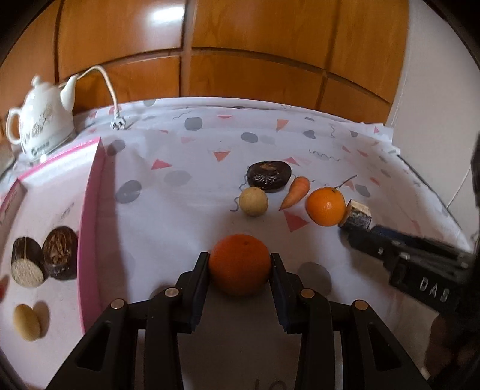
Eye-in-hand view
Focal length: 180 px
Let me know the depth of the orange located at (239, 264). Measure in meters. That's 0.096 m.
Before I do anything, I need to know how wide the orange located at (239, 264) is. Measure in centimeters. Looks like 3.5 cm.
